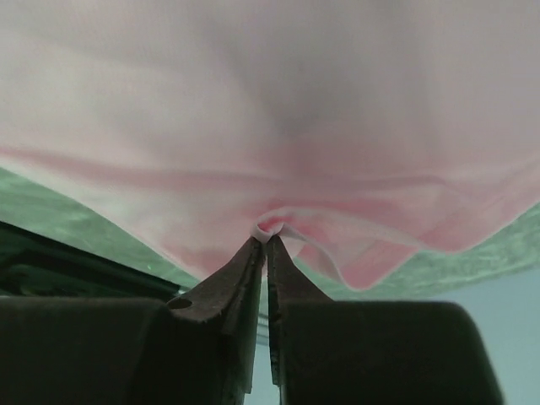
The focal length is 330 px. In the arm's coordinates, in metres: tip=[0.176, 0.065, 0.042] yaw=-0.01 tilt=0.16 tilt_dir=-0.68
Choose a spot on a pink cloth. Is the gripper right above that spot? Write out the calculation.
Pink cloth: pixel (364, 130)
Where the gripper would land: (258, 186)
Offset right in the image ~ 0.049 m
Offset up in the image ~ 0.029 m
Image right, in the arm's axes = (cos(yaw), sin(yaw)) = (cos(-0.01), sin(-0.01)) = (1.000, -0.010)
Image up, in the arm's axes = (-sin(yaw), cos(yaw)) = (0.010, 1.000)
Move = offset right * image right + offset up * image up = 0.049 * (1.000, -0.010) + 0.029 * (0.010, 1.000) = (0.049, 0.029) m
Goal = tip + move = (0.176, 0.065) + (0.049, 0.029) = (0.225, 0.094) m
Distance to move = sqrt(0.049**2 + 0.029**2) = 0.057 m
Lined up (within 0.02 m)? 0.057 >= 0.02, so no
